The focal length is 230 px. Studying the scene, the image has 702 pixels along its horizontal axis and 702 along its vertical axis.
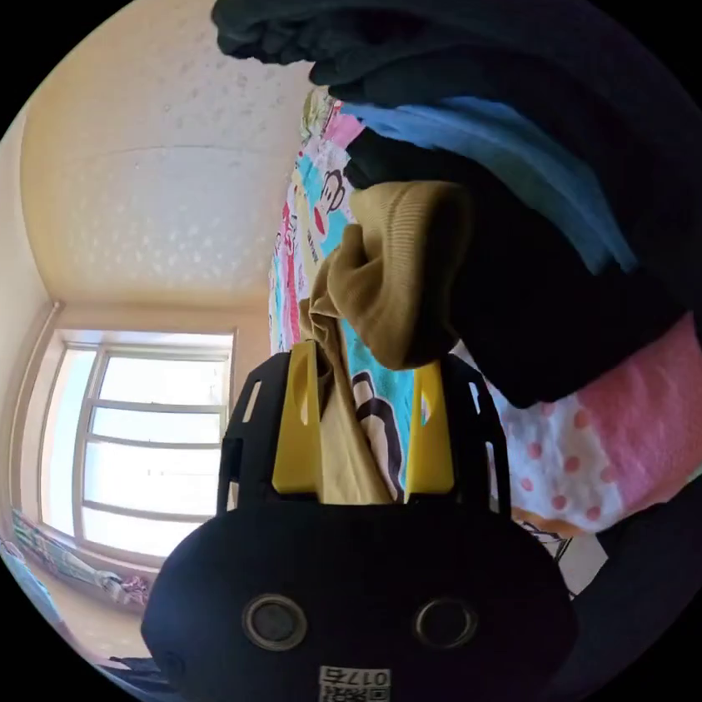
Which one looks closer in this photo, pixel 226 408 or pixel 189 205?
pixel 189 205

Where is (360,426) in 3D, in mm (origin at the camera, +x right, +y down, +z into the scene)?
(12, 98, 292)

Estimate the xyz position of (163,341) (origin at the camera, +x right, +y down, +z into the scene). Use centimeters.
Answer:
(-182.5, -8.7, 184.1)

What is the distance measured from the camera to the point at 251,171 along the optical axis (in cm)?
118.6

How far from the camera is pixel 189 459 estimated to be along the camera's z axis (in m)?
1.45

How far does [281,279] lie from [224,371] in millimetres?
1265

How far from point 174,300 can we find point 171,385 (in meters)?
0.82

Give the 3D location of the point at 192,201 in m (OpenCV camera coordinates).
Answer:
(-1.123, -1.047, 1.215)

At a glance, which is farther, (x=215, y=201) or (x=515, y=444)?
(x=215, y=201)

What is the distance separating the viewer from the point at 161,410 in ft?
5.07

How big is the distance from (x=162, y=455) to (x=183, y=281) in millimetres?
1482

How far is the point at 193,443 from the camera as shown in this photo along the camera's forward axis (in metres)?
1.53

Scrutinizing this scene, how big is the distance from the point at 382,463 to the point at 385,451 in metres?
0.02

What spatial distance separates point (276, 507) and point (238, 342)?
214.5 centimetres

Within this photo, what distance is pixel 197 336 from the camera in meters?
1.90

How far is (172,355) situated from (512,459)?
2528mm

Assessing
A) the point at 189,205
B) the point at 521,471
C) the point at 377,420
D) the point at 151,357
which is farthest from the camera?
the point at 151,357

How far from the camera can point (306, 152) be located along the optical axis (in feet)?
3.14

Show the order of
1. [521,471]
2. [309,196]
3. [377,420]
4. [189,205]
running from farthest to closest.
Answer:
[189,205]
[309,196]
[377,420]
[521,471]

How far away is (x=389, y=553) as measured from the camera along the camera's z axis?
39 mm

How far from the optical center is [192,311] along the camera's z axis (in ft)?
6.45

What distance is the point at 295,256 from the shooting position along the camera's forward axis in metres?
0.87

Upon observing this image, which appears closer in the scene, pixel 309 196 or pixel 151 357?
pixel 309 196
